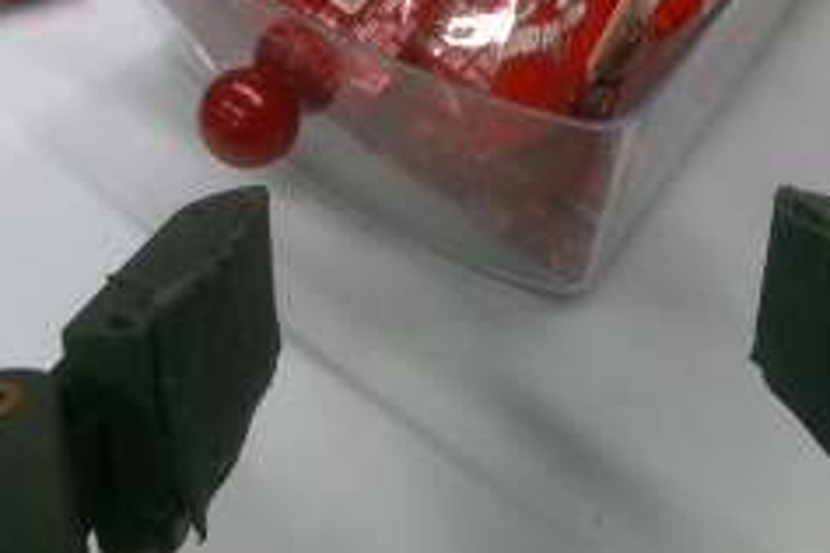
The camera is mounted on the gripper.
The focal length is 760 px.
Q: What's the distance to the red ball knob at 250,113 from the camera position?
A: Approx. 12.8 centimeters
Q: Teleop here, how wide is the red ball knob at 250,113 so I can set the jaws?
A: Approx. 1.7 centimeters
